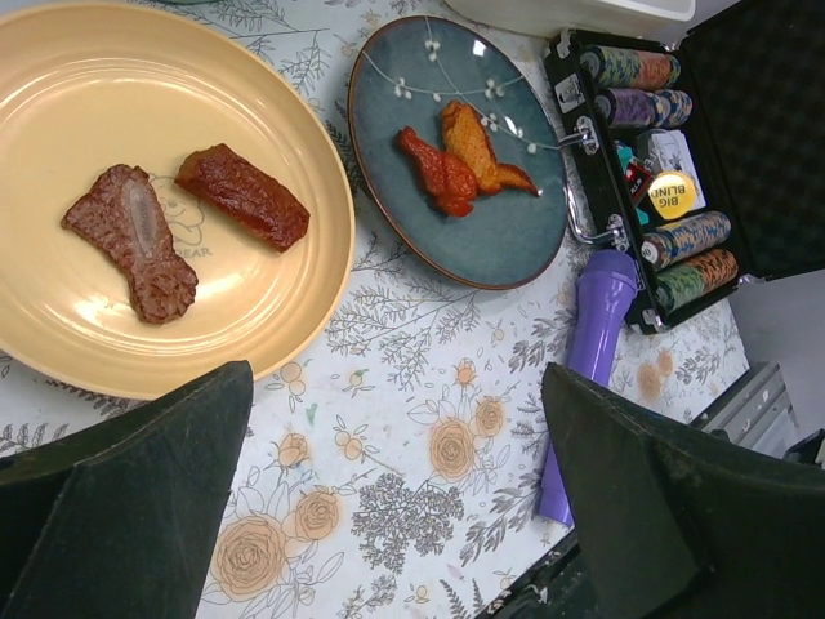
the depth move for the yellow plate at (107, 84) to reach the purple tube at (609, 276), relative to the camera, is farther
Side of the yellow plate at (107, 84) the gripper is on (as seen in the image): right
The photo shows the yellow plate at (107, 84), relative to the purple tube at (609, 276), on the left.
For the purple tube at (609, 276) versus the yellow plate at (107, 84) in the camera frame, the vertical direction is down.
